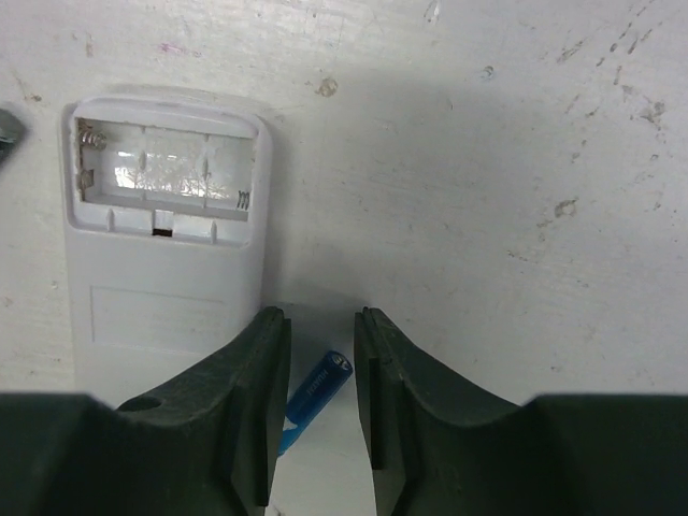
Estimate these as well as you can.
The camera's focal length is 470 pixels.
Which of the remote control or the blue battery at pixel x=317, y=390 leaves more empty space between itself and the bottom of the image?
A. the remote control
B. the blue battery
A

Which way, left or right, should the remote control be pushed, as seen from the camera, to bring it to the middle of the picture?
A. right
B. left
A

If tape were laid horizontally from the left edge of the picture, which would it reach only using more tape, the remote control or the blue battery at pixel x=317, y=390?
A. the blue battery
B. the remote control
A

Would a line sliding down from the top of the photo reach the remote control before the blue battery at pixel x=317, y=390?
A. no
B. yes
B

